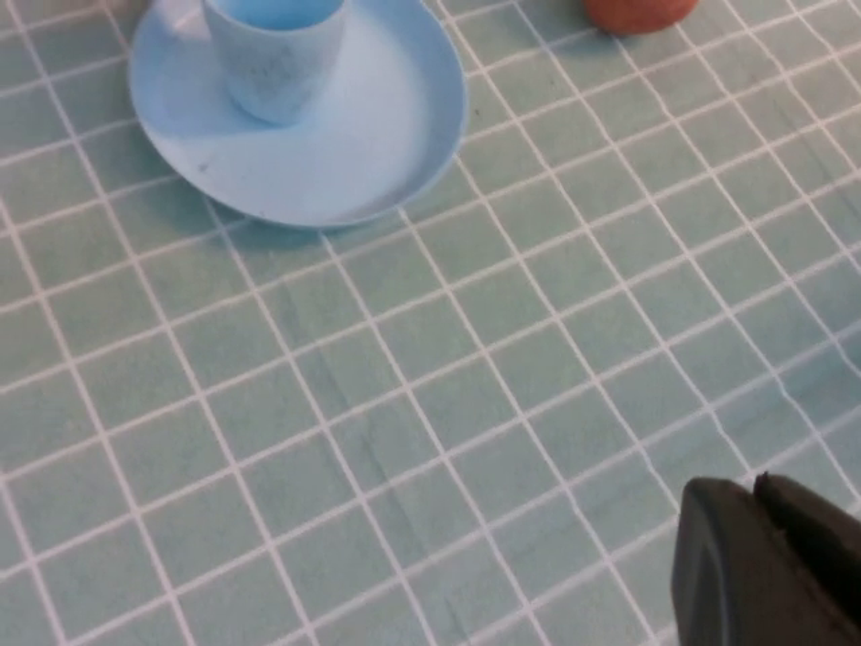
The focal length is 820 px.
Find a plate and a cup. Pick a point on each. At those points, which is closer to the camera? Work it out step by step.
Plate: pixel (378, 140), depth ~ 47.6 cm
Cup: pixel (276, 46), depth ~ 39.7 cm
Depths: 39.7 < 47.6
Closer to the camera: cup
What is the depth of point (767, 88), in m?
0.547
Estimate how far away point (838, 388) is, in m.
0.468
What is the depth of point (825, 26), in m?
0.579
